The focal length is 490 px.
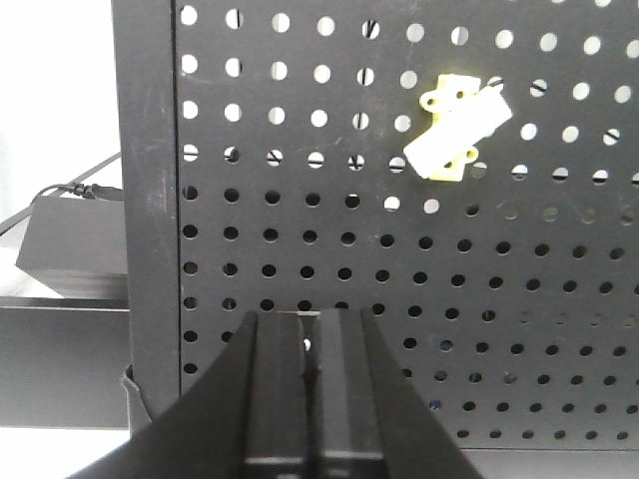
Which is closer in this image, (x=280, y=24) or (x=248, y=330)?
(x=248, y=330)

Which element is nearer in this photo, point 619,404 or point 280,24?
point 280,24

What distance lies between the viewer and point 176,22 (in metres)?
0.167

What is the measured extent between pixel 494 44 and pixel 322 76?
0.200 ft

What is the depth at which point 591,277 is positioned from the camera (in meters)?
0.199

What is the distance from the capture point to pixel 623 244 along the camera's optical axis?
195mm

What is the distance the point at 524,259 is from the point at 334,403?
0.141m

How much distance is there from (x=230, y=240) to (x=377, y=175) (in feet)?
0.205

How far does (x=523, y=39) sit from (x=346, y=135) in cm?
6.8

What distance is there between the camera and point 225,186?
0.185m

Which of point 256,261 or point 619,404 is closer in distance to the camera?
point 256,261

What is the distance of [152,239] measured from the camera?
191mm

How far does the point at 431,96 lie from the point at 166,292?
0.127 m

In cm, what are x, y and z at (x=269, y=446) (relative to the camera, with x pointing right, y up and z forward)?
(-0.6, -3.4, 7.3)

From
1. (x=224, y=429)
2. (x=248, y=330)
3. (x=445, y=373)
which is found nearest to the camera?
(x=224, y=429)

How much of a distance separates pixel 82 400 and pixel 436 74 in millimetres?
221

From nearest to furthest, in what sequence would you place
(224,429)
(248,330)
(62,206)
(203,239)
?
1. (224,429)
2. (248,330)
3. (203,239)
4. (62,206)

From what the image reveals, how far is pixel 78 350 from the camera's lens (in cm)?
23.8

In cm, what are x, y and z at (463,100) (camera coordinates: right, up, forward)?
(5.3, 4.0, 16.8)

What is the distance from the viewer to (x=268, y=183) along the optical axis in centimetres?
18.4

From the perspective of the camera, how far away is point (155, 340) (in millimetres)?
205

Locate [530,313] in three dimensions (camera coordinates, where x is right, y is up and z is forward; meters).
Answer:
(0.091, -0.039, 0.204)

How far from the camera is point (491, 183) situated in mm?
186
